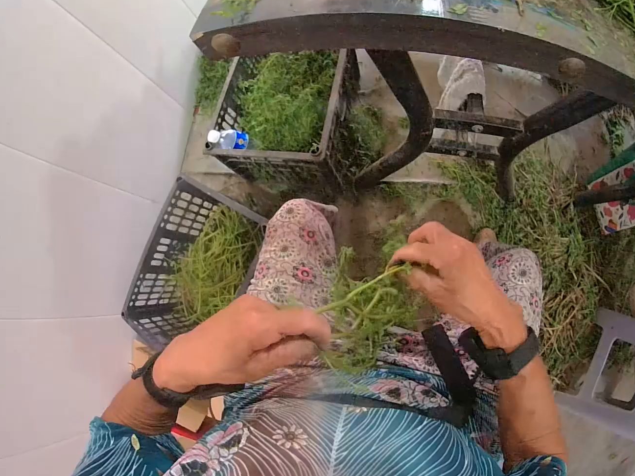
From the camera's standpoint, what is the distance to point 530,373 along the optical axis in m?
0.212

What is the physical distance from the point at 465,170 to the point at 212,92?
1.014 m

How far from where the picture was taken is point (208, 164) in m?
1.068

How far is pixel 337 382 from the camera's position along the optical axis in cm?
29.4

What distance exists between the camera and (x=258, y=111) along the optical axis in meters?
0.804

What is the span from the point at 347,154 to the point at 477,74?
1.753ft

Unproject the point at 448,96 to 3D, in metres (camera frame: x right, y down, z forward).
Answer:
(0.270, -0.291, 0.529)

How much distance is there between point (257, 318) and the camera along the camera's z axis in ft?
0.645

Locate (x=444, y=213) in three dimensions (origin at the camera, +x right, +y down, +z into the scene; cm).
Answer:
(40.0, -7.5, 88.6)

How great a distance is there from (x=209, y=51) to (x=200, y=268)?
2.138ft

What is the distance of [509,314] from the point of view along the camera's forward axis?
0.231 m

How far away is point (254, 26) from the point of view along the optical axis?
0.219 metres

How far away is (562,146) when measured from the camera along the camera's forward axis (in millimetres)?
800

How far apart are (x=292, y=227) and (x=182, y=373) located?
0.298 m

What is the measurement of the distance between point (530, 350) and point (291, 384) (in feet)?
0.877

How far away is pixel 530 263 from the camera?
15.07 inches

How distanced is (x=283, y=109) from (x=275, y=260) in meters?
0.499

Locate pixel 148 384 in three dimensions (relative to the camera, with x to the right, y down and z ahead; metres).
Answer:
(-0.148, 0.129, 0.212)
